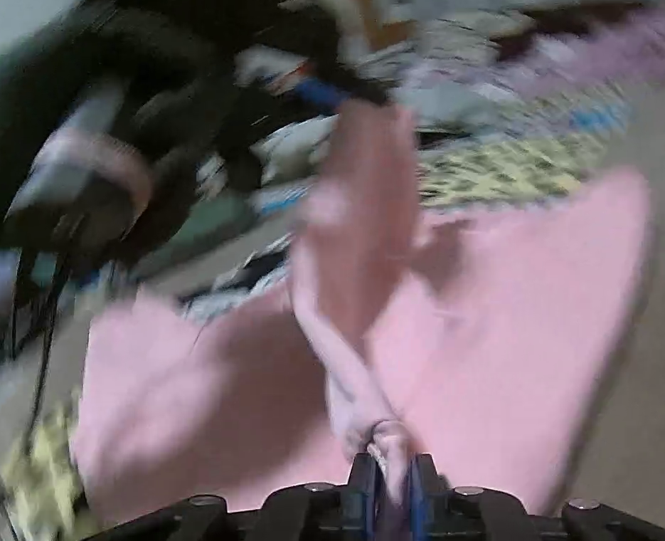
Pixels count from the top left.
closer one? the surface at (306, 164) / the surface at (20, 453)
surface at (20, 453)
closer one? the surface at (578, 457) / the surface at (40, 482)
surface at (578, 457)
closer one? the surface at (65, 517) / the surface at (213, 517)
surface at (213, 517)
